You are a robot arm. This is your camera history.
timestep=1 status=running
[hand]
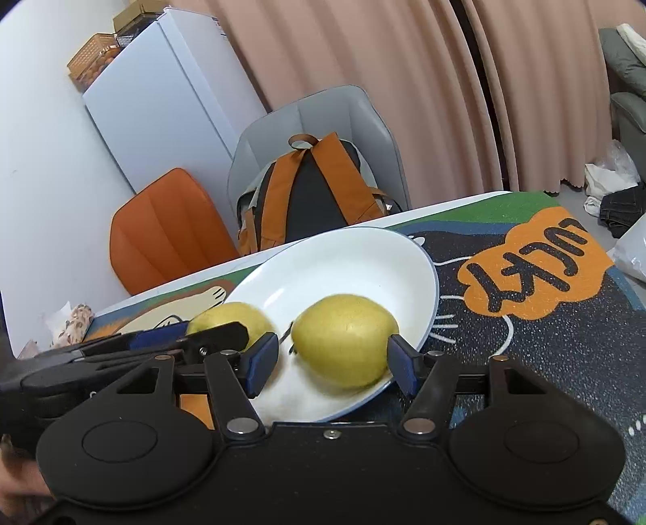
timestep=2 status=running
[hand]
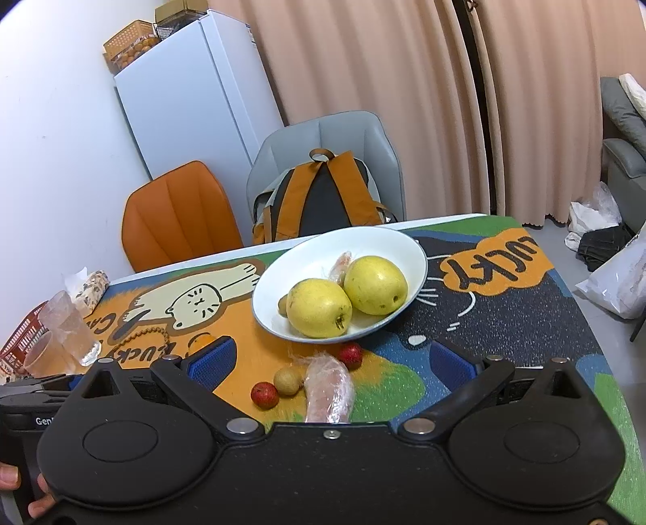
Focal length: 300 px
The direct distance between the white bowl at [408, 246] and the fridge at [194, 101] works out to 1.029 m.
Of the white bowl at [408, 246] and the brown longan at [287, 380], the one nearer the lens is the brown longan.
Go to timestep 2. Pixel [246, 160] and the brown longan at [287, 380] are 0.988 m apart.
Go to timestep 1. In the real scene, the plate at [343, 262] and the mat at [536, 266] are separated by 0.182 m, point to point.
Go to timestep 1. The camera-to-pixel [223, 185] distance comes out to 1.003 m.
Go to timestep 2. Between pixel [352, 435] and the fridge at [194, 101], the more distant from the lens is the fridge at [194, 101].
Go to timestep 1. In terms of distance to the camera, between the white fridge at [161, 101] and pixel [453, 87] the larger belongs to pixel [453, 87].
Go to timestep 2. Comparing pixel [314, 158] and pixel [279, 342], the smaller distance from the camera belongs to pixel [279, 342].
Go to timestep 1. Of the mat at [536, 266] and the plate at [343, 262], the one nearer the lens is the mat.
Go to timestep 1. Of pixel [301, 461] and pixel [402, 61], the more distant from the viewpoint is pixel [402, 61].
